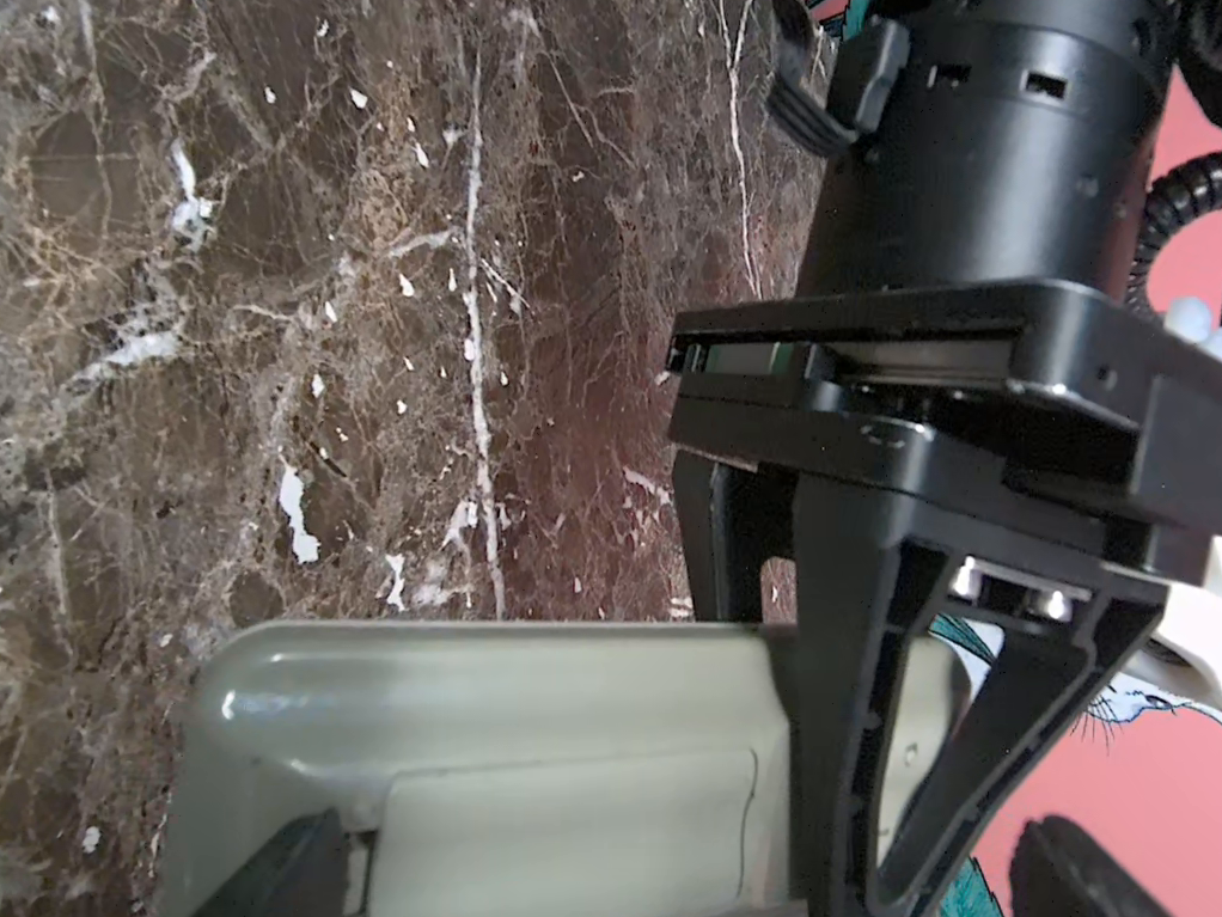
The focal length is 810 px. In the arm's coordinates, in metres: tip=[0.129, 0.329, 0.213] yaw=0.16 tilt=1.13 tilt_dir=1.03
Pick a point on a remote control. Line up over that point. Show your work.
Remote control: pixel (532, 777)
Where the gripper would land: (530, 839)
Error right in the picture ≈ -0.002 m
Error up in the picture ≈ 0.007 m
Picture right, in the arm's axes = (cos(yaw), sin(yaw)) = (cos(0.16), sin(0.16)) = (0.987, 0.159)
Picture up, in the arm's axes = (-sin(yaw), cos(yaw)) = (-0.159, 0.987)
Move = error right × picture right + error up × picture up = -0.002 × (0.987, 0.159) + 0.007 × (-0.159, 0.987) = (-0.003, 0.007) m
New position = tip + move = (0.129, 0.329) + (-0.003, 0.007) = (0.126, 0.336) m
Length of the move = √((-0.003)² + 0.007²) = 0.008 m
Lined up before moving (within 0.02 m)? 0.008 < 0.02, so yes
